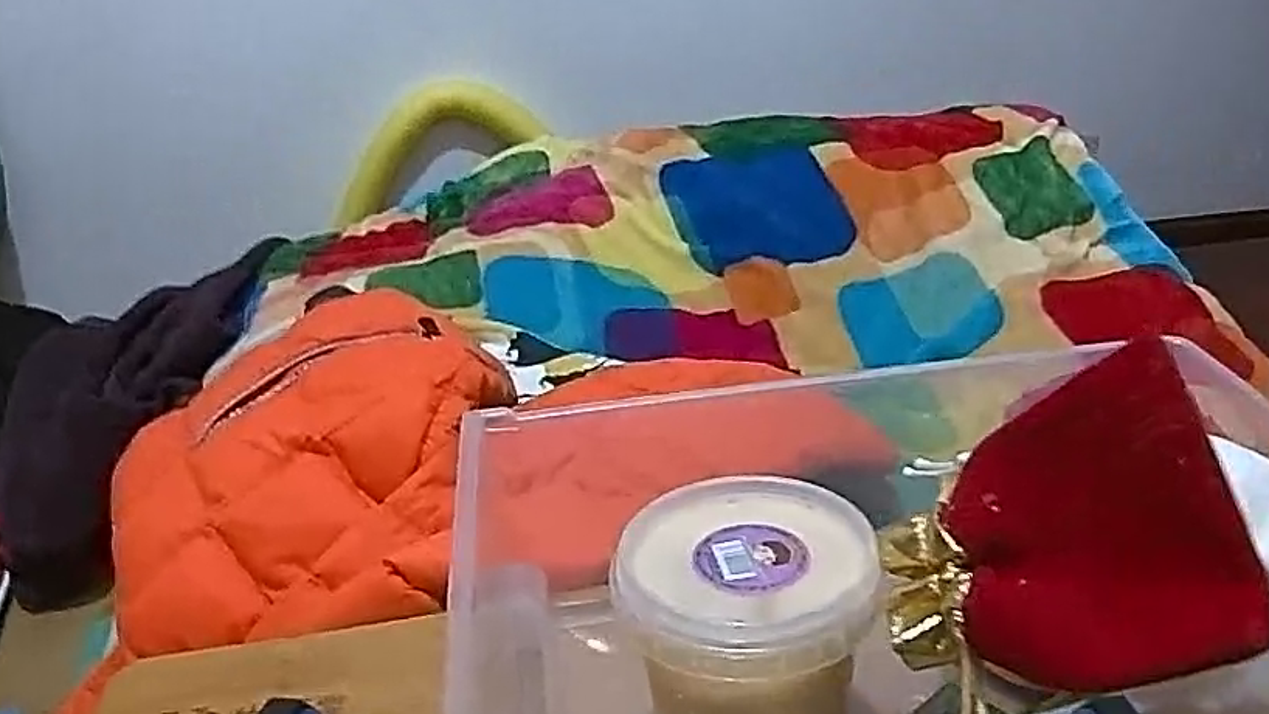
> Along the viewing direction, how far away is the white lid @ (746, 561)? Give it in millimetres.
Around 235 millimetres
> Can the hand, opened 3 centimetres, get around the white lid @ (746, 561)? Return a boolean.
False
